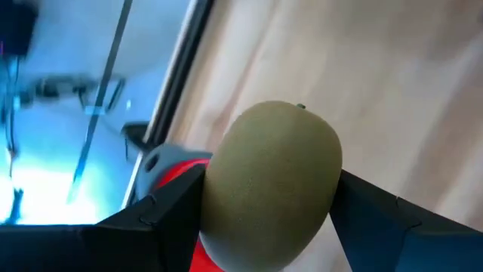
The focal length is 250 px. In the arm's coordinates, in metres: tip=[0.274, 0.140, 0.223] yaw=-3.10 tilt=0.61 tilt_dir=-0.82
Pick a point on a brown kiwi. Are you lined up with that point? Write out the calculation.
Brown kiwi: at (275, 165)
Where the gripper would land if lowered straight down: (266, 180)
Gap right in the picture ≈ 0.011 m
Gap up in the picture ≈ 0.007 m
Picture right, in the arm's axes = (cos(yaw), sin(yaw)) = (cos(-3.10), sin(-3.10)) = (-0.999, -0.042)
Picture up, in the arm's axes = (-sin(yaw), cos(yaw)) = (0.042, -0.999)
Move = gap right × picture right + gap up × picture up = 0.011 × (-0.999, -0.042) + 0.007 × (0.042, -0.999) = (-0.011, -0.007) m
New position = tip + move = (0.274, 0.140) + (-0.011, -0.007) = (0.263, 0.133) m
Length of the move = √((-0.011)² + (-0.007)²) = 0.013 m
Lined up (within 0.02 m)? 0.013 < 0.02, so yes
